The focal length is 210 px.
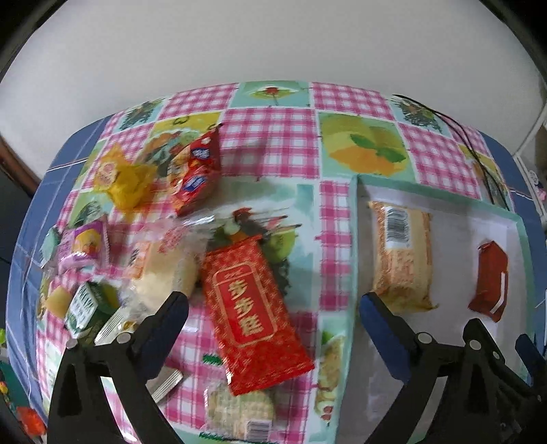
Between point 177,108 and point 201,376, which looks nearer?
point 201,376

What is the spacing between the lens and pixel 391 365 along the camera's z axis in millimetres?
64

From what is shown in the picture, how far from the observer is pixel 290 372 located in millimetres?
122

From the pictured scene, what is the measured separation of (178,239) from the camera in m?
0.14

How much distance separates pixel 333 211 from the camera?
19.0 centimetres

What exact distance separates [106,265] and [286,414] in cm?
21.9

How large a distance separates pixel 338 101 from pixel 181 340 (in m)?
0.35

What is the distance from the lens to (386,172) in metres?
0.20

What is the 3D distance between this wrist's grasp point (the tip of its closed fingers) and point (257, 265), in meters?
0.03

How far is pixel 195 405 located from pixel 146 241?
14.3 cm

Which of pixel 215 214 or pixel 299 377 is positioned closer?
pixel 299 377

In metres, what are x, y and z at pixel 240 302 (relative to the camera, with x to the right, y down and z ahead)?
(-0.023, 0.049, 0.146)

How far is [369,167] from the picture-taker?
0.20m

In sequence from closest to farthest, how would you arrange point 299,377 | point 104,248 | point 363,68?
point 299,377
point 104,248
point 363,68

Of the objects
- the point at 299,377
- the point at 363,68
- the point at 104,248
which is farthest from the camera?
the point at 363,68

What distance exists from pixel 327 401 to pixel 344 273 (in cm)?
11.0

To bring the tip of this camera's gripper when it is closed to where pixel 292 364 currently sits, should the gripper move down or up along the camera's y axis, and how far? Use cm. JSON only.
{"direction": "down", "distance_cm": 5.4}

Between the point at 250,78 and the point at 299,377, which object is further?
the point at 250,78

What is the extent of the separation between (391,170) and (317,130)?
0.10m

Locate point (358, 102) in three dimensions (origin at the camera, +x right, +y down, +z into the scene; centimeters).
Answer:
(13.0, -20.0, 25.2)

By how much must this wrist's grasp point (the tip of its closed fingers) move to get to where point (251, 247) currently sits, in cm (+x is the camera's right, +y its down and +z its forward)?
(-1.7, -2.5, 3.8)

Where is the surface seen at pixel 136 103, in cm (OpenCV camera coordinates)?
(-29.5, -28.5, 31.9)

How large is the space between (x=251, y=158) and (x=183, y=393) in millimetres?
242

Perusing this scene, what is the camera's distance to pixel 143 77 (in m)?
0.27

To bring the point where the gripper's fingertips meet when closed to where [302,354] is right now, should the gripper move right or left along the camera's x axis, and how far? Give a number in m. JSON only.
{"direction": "right", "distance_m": 0.021}

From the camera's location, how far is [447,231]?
0.17 m

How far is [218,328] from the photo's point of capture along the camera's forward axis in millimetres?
136
